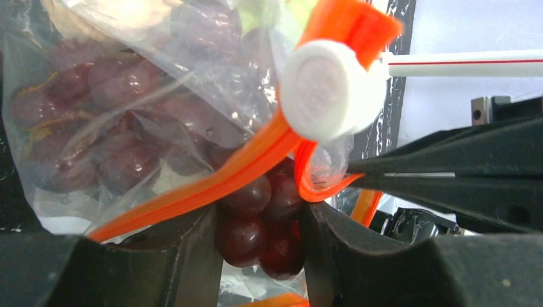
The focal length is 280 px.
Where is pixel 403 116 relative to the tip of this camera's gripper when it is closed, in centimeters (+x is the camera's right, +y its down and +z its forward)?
(31.3, -10.7, 47.3)

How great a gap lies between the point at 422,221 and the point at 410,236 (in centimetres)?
2.7

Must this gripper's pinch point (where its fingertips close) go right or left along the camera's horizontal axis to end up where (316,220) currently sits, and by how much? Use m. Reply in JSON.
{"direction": "right", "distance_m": 0.019}

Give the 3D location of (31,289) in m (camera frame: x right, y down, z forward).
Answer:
(-0.026, 0.015, 0.030)

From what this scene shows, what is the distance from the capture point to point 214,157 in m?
0.122

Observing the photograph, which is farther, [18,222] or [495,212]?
[18,222]

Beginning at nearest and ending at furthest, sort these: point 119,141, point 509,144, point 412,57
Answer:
point 509,144 < point 119,141 < point 412,57

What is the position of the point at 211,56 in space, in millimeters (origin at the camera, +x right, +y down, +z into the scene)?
(-23, -43, 118)

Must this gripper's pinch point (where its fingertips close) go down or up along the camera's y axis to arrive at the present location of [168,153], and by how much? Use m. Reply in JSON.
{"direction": "up", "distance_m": 0.019}

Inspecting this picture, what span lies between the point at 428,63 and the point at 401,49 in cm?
22.3

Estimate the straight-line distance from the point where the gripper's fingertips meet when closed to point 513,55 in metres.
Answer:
0.290

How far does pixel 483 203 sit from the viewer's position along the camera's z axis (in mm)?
114

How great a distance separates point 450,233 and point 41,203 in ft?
1.448

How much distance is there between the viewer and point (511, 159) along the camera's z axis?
10.7 cm

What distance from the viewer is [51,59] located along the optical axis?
13.1cm

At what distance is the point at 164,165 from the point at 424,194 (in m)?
0.122

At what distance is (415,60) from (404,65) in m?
0.012

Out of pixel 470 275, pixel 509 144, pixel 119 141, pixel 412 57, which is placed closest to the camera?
pixel 470 275

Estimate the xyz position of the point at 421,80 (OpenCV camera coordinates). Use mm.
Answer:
(328, -160, 579)

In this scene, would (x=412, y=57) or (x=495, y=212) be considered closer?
(x=495, y=212)

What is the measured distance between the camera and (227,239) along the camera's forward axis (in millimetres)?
108

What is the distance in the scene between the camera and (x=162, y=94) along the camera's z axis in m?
0.121

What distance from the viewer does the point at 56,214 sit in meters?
0.144

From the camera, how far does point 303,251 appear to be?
9.5 cm

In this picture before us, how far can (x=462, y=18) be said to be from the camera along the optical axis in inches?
20.53

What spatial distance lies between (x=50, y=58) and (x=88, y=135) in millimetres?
41
